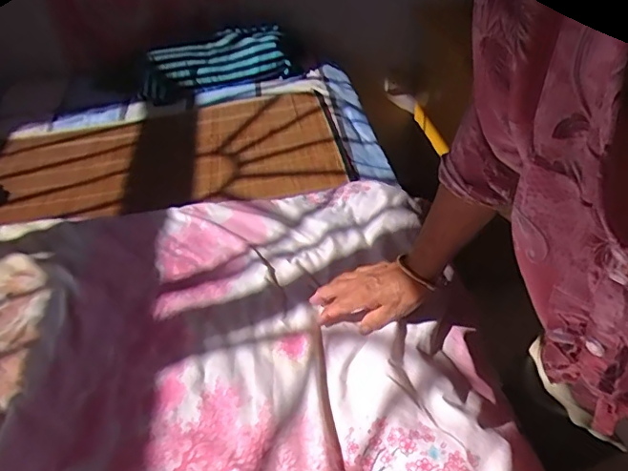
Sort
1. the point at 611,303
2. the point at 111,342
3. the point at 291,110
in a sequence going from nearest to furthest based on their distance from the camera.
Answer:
the point at 611,303
the point at 111,342
the point at 291,110

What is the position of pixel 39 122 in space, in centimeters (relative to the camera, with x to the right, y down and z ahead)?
(-62.6, -25.8, 124.2)

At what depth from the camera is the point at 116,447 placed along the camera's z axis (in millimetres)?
573

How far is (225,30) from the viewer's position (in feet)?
4.313

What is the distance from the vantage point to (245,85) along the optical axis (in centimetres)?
130.8

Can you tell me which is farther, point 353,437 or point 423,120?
point 423,120

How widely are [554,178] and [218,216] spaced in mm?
654

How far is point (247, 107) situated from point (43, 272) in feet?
2.000

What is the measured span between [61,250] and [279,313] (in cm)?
39.1

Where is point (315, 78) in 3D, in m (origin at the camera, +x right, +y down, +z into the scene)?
(0.004, -0.388, 1.345)

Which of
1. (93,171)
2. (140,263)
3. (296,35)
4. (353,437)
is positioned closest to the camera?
(353,437)

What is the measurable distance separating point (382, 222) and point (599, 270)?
0.528m

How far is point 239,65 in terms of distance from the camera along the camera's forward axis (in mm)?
1314

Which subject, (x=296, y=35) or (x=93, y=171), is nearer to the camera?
(x=93, y=171)

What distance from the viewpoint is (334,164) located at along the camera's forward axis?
3.340 ft

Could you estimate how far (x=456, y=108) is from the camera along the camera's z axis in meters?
1.457

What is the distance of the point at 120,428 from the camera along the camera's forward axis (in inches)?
23.21

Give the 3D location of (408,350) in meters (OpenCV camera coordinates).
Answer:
(0.106, 0.128, 0.607)

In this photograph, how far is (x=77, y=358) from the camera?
68.4 centimetres

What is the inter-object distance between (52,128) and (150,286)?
2.151 feet

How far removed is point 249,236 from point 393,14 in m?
0.970

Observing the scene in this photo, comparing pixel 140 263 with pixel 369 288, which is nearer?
pixel 369 288

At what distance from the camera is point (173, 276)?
778 mm
